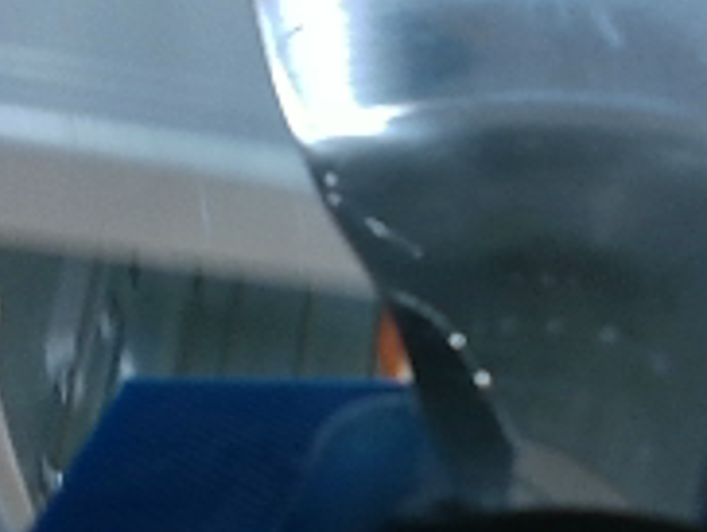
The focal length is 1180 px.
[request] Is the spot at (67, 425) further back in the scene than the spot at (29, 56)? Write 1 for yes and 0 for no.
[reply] 1
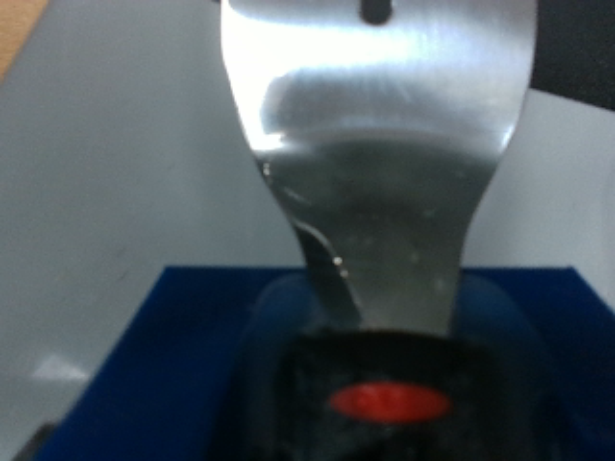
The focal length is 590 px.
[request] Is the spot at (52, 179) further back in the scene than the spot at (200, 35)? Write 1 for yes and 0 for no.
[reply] 0
